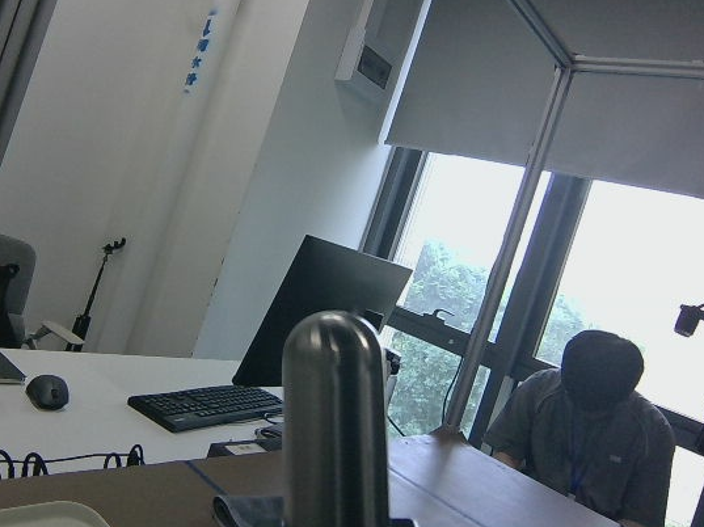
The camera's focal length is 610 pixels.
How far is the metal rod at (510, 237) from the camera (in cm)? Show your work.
Real size ~ 88.3 cm
Opposite edges: (449, 429), (565, 70)
Apparent size = sqrt((565 - 449)**2 + (429 - 70)**2) = 377 px
Distance = focal length * real size / apparent size = 610 * 88.3 / 377 = 142.9 cm
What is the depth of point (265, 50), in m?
2.597
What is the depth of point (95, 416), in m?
1.164
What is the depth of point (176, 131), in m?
2.711
